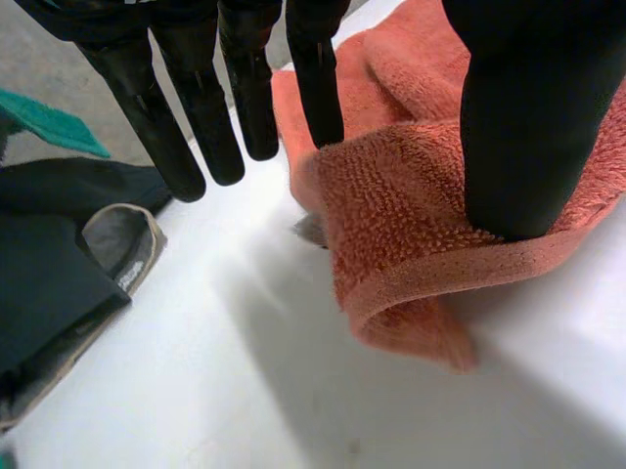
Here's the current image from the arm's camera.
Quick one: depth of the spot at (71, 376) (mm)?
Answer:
around 257 mm
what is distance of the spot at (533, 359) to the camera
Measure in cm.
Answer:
around 11.9 cm
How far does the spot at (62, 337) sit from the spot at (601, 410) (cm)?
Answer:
around 31.2 cm
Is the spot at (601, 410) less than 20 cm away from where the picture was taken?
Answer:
yes
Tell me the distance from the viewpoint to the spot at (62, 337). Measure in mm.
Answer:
around 274 mm
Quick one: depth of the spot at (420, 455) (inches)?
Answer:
around 4.5 in
